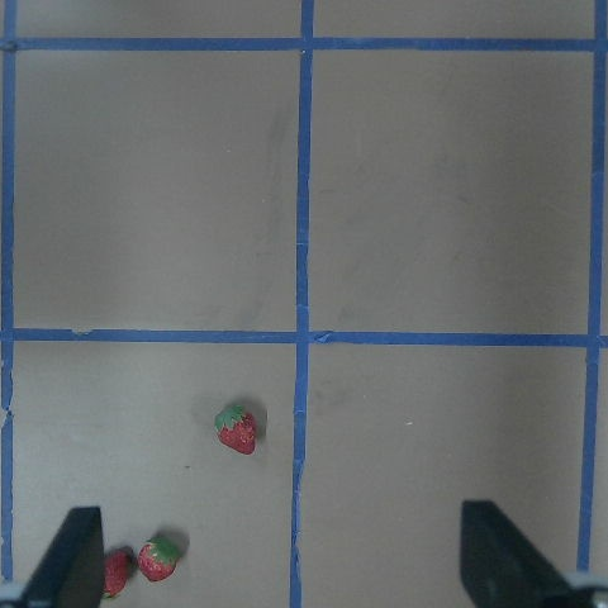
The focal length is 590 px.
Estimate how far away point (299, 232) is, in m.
0.47
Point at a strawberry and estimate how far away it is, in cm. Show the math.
Location: (236, 424)
Edges: (235, 405), (235, 449)
Span in the image = 449 - 405 = 44 px
Physical span ~ 3.3 cm
Depth = focal length * physical span / span in the image = 590 * 3.3 / 44 = 44.2 cm
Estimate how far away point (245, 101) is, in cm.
47.1
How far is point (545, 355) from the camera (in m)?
0.47
